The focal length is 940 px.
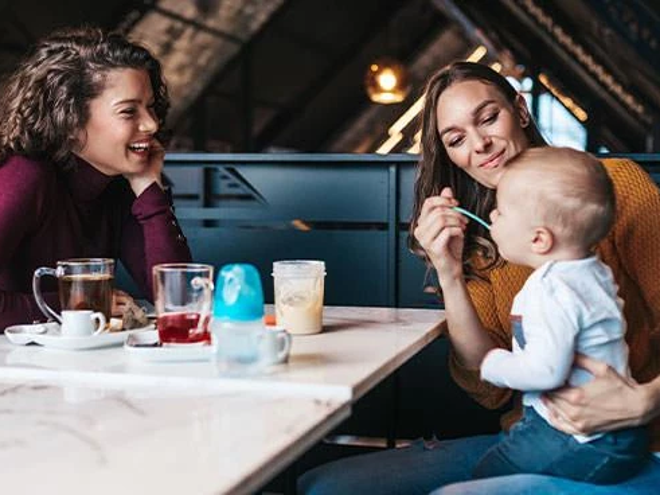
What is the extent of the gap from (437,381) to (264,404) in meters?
1.78

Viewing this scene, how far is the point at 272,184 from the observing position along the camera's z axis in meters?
3.12

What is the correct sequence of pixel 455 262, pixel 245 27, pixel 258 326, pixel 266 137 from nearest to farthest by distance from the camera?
1. pixel 258 326
2. pixel 455 262
3. pixel 245 27
4. pixel 266 137

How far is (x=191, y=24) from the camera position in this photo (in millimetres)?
10193

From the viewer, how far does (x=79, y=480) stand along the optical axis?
33.6 inches

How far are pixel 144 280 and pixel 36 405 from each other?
117cm

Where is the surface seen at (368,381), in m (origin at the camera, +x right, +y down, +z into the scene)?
(0.05, 0.18, 1.28)

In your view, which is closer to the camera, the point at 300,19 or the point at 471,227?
the point at 471,227

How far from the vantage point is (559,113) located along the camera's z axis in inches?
716

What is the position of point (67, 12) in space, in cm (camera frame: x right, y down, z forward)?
(-248, -222, 891)

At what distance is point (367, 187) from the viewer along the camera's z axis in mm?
2991

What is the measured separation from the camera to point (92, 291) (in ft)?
5.36

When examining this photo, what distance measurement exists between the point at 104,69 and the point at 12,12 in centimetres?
687

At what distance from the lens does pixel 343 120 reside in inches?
643

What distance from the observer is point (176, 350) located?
1403mm

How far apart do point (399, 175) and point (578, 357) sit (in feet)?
5.37

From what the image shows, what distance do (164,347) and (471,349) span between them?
617 mm

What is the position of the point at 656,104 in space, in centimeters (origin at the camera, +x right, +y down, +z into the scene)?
(388, -170, 1108)

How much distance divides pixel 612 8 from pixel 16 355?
20.5 ft

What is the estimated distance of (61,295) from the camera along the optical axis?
1.65 meters

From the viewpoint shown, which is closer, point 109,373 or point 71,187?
point 109,373

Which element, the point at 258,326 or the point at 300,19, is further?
the point at 300,19

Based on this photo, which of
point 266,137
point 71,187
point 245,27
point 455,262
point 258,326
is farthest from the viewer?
point 266,137
